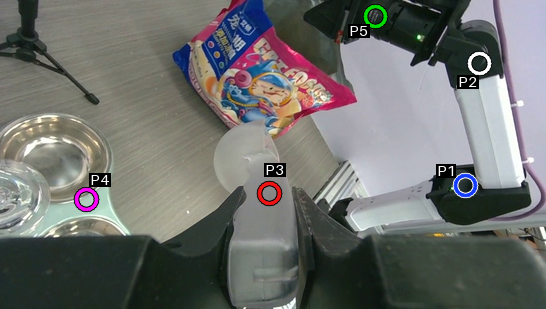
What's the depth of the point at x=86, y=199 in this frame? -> 40.1 centimeters
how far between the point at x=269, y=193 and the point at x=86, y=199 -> 38.9 centimeters
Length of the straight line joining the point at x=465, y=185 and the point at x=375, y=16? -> 31.1 centimeters
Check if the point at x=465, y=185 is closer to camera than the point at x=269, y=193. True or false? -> false
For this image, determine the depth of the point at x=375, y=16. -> 39.4 centimeters
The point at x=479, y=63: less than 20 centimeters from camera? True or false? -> false
